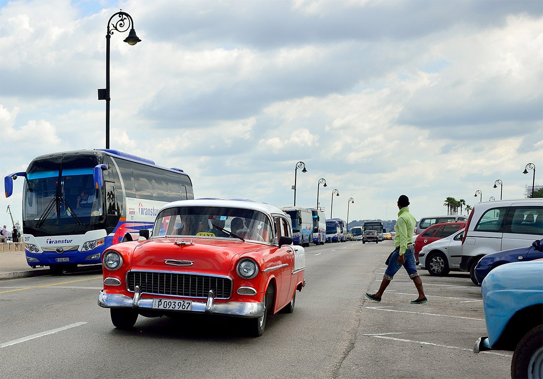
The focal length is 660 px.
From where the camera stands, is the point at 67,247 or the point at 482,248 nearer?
the point at 482,248

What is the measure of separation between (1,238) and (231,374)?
40.8m

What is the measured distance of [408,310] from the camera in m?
11.2

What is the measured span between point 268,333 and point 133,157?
15925mm

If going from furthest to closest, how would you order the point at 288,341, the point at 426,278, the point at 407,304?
the point at 426,278 → the point at 407,304 → the point at 288,341

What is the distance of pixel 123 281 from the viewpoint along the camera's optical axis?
781 centimetres

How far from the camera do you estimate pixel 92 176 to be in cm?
1988

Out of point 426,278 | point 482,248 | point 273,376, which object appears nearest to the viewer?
point 273,376

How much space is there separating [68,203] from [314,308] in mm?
11088

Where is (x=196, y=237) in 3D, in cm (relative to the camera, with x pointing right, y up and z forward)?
(-97, -62, 856)

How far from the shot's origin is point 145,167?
936 inches

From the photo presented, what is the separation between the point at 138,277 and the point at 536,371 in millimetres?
4618

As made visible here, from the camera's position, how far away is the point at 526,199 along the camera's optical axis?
50.9 ft

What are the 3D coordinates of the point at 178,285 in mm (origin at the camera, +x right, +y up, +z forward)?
(-1062, -1093, 7574)

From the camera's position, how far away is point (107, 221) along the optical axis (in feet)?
65.7

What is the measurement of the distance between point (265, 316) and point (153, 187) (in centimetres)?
1647

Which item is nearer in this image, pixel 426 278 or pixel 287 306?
pixel 287 306

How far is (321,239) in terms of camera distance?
6881 centimetres

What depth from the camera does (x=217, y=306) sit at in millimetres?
7395

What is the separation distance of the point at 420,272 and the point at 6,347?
56.8ft

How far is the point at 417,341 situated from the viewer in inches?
317

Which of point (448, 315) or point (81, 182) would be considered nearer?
point (448, 315)

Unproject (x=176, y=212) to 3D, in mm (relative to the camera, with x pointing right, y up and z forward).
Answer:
(-1298, -317, 9039)
